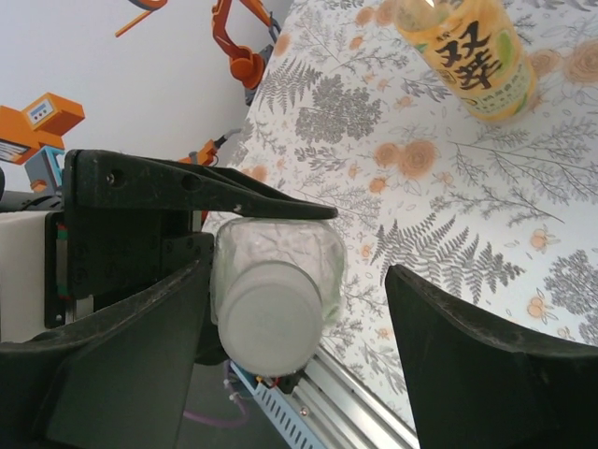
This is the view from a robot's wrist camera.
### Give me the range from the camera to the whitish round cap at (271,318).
That's 10.8 centimetres.

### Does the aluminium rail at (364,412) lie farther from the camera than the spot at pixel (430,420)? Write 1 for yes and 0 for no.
1

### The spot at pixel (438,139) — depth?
Looks like 40.5 centimetres.

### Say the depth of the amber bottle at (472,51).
That's 26.0 centimetres.

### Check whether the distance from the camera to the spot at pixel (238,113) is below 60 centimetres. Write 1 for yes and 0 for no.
0

